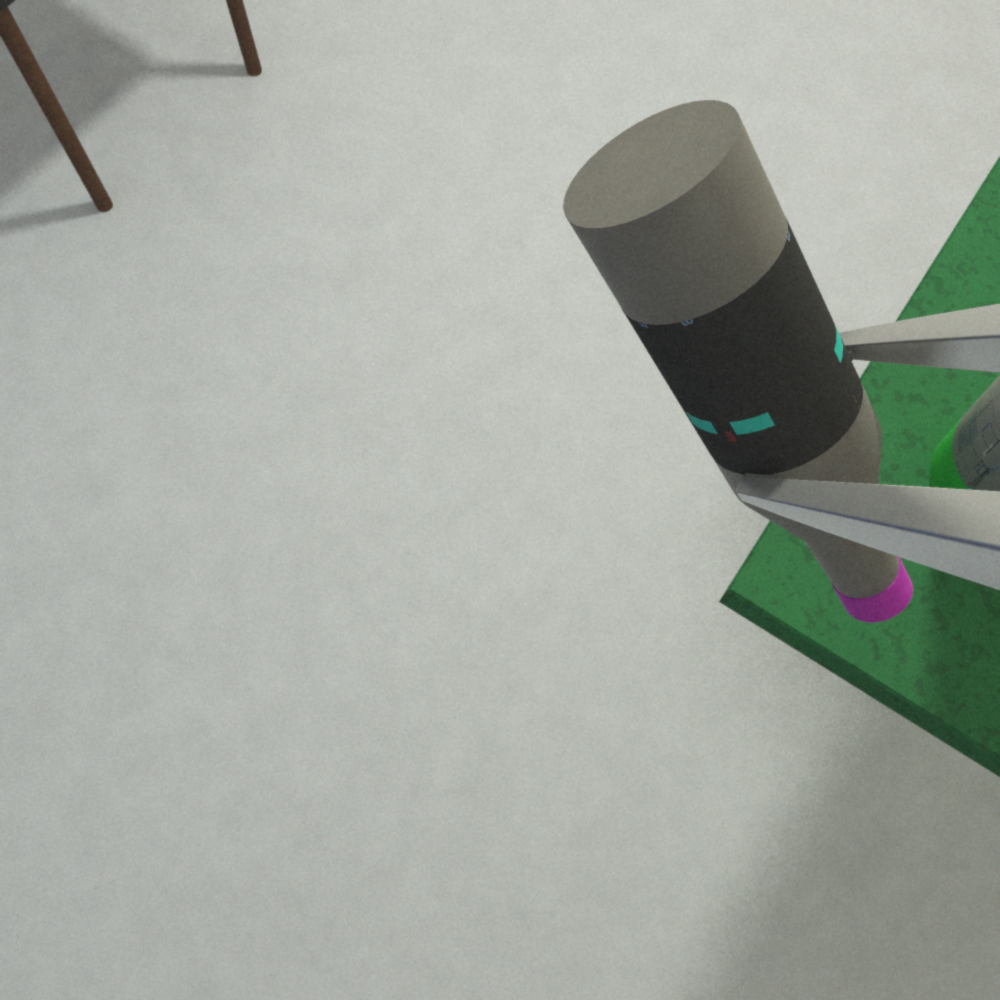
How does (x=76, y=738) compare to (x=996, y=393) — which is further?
(x=76, y=738)

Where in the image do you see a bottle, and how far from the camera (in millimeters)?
(736,321), 336 millimeters

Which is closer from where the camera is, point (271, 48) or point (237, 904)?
point (237, 904)

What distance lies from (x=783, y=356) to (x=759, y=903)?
125.1cm

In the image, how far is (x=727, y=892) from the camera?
4.690ft

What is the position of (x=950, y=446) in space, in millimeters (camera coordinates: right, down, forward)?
(296, -35, 703)

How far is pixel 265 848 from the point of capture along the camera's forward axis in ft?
4.764

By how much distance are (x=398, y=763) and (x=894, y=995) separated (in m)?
0.715

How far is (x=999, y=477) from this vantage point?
25.80 inches

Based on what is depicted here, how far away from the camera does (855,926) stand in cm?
141.3

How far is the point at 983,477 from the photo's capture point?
668 mm

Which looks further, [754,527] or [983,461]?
[754,527]

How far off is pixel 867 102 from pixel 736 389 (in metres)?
1.814

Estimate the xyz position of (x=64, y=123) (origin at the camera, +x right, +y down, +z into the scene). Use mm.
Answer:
(-672, -581, 1651)

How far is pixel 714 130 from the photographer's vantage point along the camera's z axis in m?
0.322

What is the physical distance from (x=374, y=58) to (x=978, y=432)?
1.611 meters

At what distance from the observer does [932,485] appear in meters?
0.731

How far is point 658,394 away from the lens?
171.0cm
